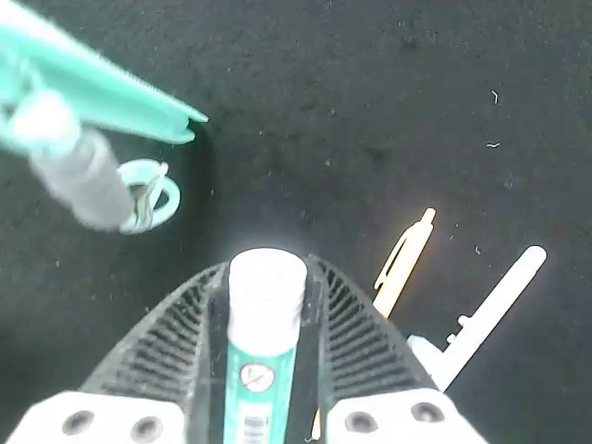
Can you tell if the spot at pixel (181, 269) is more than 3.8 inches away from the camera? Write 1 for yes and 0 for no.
1
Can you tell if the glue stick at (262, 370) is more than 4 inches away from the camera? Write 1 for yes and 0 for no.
1
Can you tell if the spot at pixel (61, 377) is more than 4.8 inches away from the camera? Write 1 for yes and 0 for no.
1
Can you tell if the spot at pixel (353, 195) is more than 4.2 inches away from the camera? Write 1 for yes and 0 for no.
1
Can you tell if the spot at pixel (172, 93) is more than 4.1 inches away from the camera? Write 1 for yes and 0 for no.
1
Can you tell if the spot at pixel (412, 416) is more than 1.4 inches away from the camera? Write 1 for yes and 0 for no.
1
